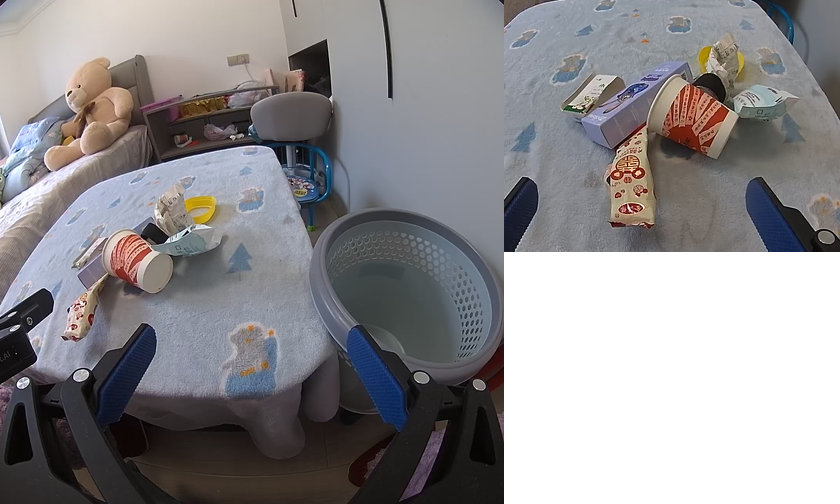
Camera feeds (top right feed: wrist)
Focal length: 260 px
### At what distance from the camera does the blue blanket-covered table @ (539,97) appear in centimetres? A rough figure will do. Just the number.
37

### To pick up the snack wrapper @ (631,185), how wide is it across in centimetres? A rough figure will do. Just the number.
4

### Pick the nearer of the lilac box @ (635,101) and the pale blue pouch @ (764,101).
pale blue pouch

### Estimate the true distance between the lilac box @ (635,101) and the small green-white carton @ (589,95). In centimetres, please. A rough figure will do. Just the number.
7

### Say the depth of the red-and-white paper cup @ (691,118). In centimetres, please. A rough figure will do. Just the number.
24

